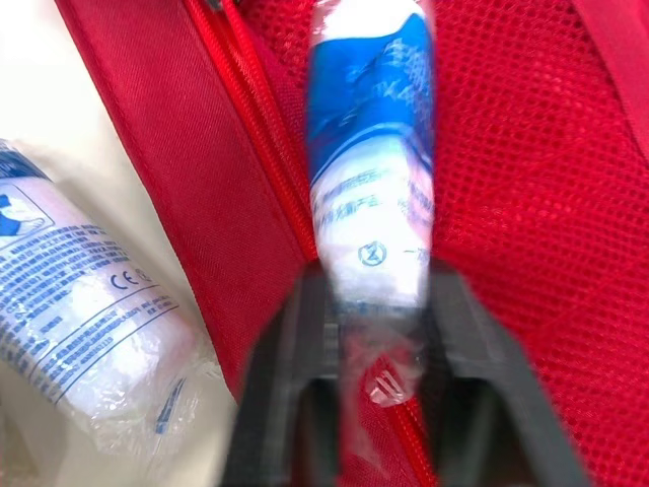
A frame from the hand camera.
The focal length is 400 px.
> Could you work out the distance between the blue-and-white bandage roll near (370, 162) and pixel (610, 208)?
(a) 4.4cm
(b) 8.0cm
b
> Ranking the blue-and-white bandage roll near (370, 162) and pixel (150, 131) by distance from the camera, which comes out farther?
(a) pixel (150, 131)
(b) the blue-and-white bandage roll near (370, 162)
a
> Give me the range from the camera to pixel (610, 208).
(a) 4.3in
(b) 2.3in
a
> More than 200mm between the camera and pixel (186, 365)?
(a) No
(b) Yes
a
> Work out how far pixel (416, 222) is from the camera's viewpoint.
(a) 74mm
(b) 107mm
a
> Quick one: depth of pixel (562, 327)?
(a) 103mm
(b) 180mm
a
